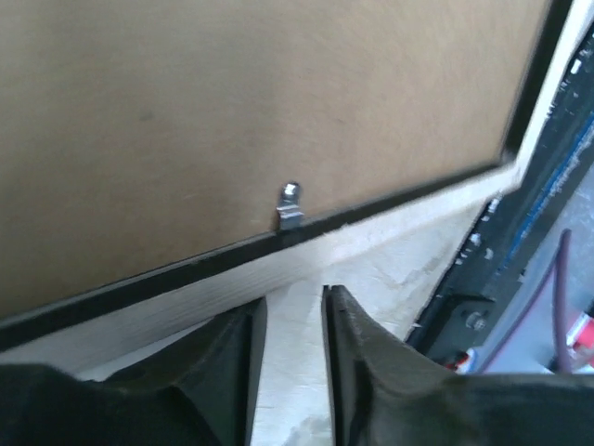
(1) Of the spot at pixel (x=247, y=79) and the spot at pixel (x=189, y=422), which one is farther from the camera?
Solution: The spot at pixel (x=247, y=79).
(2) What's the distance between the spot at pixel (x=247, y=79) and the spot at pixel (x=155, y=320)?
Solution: About 75 mm.
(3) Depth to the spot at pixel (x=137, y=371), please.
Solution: About 72 mm.
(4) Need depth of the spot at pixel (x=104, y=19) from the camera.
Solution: About 83 mm.
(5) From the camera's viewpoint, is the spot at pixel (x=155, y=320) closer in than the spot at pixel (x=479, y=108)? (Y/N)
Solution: Y.
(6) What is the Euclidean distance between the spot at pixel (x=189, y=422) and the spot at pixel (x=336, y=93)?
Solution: About 105 mm.
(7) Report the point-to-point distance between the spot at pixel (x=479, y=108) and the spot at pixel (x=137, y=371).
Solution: About 181 mm.
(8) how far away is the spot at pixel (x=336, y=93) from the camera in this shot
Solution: About 129 mm.
